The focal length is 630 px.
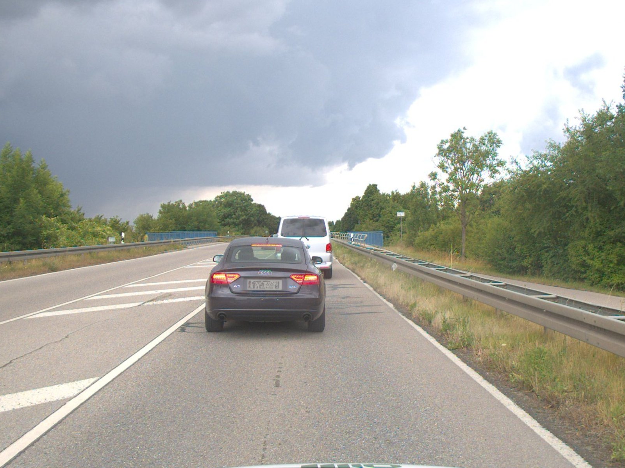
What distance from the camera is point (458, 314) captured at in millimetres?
9476

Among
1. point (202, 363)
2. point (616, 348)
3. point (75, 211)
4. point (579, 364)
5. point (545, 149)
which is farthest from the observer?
point (75, 211)

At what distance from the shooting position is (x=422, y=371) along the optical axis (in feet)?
23.0

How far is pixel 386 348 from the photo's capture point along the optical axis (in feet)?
27.5

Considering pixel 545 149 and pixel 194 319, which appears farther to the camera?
pixel 545 149

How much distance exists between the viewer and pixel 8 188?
29522mm

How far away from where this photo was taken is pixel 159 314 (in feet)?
38.1

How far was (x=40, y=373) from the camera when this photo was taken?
6786mm

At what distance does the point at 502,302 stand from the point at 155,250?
117 ft

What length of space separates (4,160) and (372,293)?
71.1 ft

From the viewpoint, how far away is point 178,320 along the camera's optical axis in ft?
35.6

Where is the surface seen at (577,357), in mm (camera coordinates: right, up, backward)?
(2673, -1187, -6344)

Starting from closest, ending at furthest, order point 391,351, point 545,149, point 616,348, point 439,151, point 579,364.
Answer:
1. point 616,348
2. point 579,364
3. point 391,351
4. point 545,149
5. point 439,151

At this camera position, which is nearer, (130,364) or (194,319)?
(130,364)

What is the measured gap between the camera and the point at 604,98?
18305 mm

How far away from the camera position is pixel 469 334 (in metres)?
8.30

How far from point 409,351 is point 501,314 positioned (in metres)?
2.23

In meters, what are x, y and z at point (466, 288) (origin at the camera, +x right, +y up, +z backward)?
(2.61, -0.88, -10.63)

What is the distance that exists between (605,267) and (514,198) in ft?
13.1

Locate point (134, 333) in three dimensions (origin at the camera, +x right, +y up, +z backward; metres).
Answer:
(-2.65, -1.42, -9.44)

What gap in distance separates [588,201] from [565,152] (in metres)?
1.63

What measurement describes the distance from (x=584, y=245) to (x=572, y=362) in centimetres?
1392

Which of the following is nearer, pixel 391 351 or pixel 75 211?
pixel 391 351
